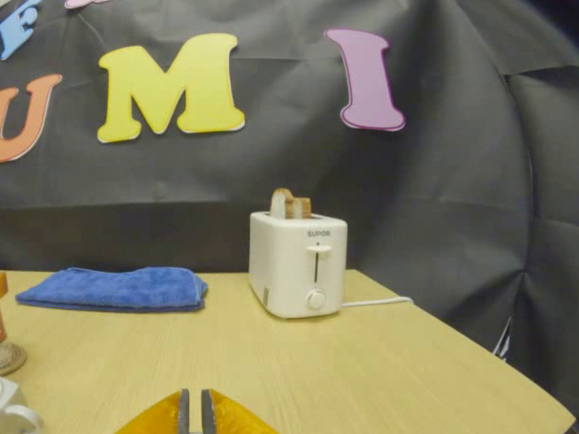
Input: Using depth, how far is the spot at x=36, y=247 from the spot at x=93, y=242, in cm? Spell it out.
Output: Twenty centimetres
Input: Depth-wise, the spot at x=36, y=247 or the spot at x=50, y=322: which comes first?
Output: The spot at x=50, y=322
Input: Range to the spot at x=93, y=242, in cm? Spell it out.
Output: Sixty-nine centimetres
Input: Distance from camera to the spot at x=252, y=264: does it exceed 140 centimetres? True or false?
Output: False
